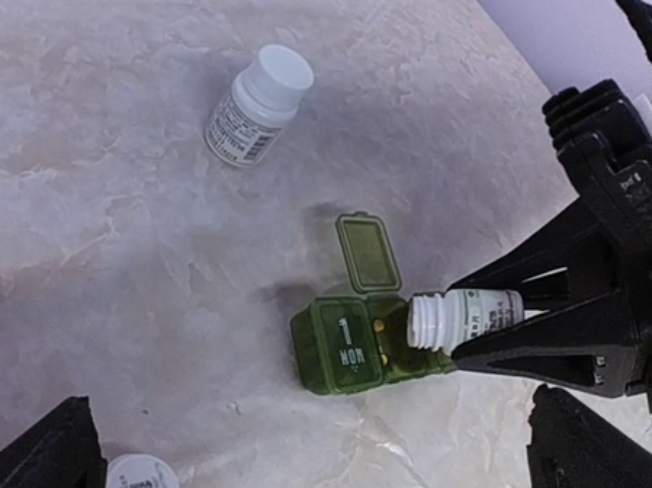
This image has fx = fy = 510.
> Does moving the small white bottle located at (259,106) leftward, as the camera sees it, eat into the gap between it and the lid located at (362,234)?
No
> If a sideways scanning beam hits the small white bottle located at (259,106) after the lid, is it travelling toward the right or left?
Left
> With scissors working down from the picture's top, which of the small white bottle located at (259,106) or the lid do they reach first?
The small white bottle
